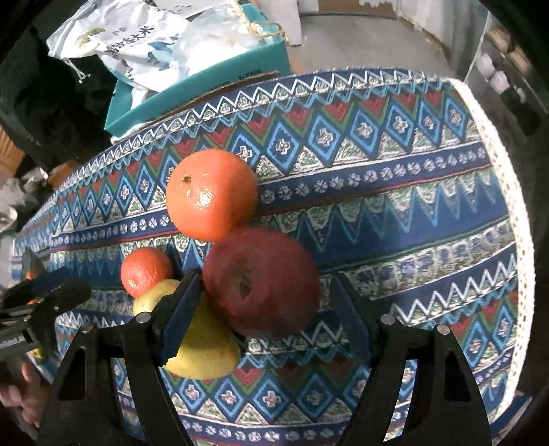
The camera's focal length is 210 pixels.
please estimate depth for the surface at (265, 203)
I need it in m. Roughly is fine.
Around 0.17 m.
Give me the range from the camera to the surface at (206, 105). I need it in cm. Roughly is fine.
The depth is 18 cm.
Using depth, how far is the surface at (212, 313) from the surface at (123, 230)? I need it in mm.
The distance is about 149 mm.
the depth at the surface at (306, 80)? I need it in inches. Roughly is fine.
6 in, roughly.
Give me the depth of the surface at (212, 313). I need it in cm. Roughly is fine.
12 cm from the camera.
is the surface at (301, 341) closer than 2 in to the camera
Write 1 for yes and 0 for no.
0
